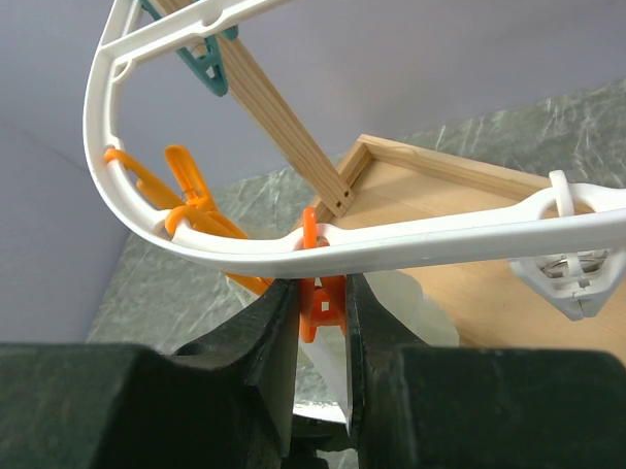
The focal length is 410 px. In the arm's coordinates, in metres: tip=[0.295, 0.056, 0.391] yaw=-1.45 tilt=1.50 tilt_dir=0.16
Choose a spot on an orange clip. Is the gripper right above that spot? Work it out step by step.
Orange clip: at (331, 294)
Where the gripper would land: (505, 427)
Offset right in the image ~ 0.017 m, ignoring height (the point only appears left of the landing spot because of the viewpoint)
Offset up in the image ~ -0.022 m, ignoring height (the point only appears above the landing spot because of the viewpoint)
Image right, in the arm's axes = (cos(yaw), sin(yaw)) = (cos(-1.45), sin(-1.45)) = (0.121, -0.993)
Image up, in the arm's axes = (-sin(yaw), cos(yaw)) = (0.993, 0.121)
Move = offset right * image right + offset up * image up = 0.017 * (0.121, -0.993) + (-0.022) * (0.993, 0.121) = (-0.020, -0.020) m
Goal = tip + move = (0.295, 0.056) + (-0.020, -0.020) = (0.275, 0.036) m
Length of the move = sqrt((-0.020)**2 + (-0.020)**2) = 0.028 m
Lined up (within 0.02 m)? 0.028 >= 0.02, so no
